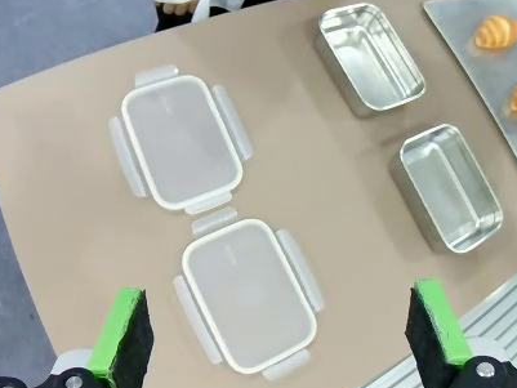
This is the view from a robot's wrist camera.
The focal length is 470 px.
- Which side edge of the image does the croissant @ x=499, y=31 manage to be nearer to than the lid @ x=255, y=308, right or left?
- right
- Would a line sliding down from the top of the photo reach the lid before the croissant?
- no
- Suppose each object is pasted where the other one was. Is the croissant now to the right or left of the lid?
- left
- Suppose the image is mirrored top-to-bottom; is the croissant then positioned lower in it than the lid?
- yes
